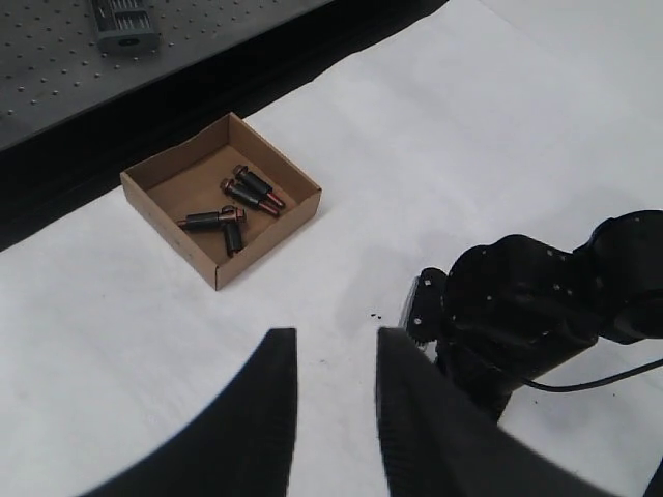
what's the real distance the spot at (x=344, y=406) to the spot at (x=272, y=216)
Report lengths in centimetres.
22.2 cm
From the camera, how far is the spot at (x=530, y=215)? Report lengths in centimetres.
65.5 cm
please estimate depth for the spot at (x=528, y=143)
Report lengths in centimetres.
72.9 cm
In the actual world, the spot at (x=528, y=143) is how far from the spot at (x=65, y=286)? Report lengths in centimetres.
61.0 cm
